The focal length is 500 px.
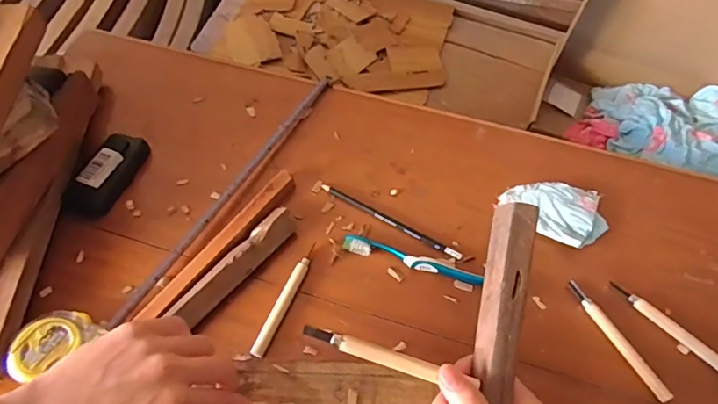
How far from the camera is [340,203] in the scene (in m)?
0.562

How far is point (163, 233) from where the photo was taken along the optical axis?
543mm

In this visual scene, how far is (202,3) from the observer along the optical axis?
1006 mm

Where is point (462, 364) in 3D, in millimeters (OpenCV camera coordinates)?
(75, 118, 361)

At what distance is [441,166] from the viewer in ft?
1.937

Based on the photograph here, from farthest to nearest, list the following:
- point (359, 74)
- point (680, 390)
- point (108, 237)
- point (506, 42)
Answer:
point (506, 42) > point (359, 74) > point (108, 237) > point (680, 390)

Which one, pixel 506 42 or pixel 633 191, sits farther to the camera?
pixel 506 42

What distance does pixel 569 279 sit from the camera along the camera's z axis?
0.510 metres

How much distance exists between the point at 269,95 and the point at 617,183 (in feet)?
1.468

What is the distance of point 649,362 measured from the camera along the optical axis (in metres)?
0.466

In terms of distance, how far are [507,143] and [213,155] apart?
1.174 ft

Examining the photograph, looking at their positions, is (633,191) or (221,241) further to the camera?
(633,191)

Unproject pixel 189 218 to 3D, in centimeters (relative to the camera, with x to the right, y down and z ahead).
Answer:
(-19.0, 1.8, 55.5)

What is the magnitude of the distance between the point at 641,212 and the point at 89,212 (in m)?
0.609

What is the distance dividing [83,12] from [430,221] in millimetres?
847

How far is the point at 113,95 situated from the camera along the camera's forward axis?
0.656 meters

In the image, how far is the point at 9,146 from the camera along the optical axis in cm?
45.7

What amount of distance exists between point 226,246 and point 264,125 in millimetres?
188

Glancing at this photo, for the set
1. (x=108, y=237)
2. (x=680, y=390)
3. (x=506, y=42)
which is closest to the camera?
(x=680, y=390)

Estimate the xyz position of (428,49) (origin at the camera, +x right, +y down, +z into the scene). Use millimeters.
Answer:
(124, -271, 883)

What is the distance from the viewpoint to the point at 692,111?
2.498 feet

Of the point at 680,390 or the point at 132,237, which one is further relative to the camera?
the point at 132,237

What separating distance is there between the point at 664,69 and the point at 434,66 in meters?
0.367
